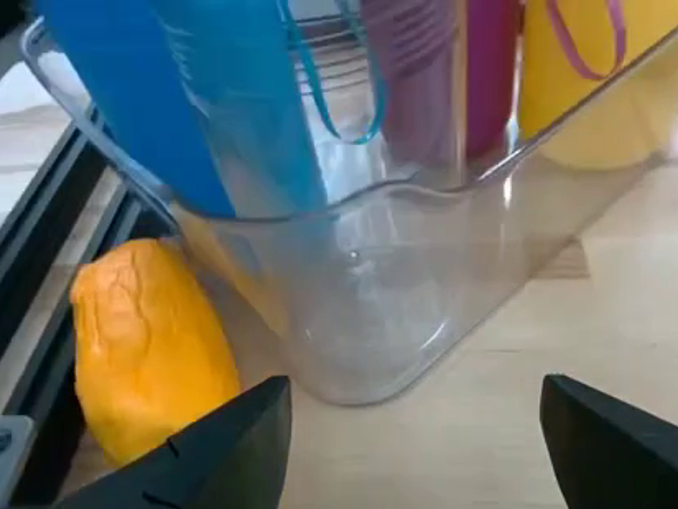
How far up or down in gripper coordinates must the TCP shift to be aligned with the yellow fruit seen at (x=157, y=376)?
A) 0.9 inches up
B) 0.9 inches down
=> B) 0.9 inches down
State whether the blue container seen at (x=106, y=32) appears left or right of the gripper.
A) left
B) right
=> A) left
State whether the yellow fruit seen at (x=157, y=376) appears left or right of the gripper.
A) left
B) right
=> A) left
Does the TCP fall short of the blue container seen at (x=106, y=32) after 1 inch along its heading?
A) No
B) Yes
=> B) Yes
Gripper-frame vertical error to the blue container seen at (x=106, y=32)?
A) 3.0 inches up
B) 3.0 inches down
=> A) 3.0 inches up
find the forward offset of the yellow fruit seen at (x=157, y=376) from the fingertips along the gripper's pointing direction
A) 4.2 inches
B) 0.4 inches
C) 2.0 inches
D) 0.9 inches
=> C) 2.0 inches
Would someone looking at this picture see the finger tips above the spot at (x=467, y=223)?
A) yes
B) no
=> B) no
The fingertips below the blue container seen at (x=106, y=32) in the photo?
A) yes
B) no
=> A) yes
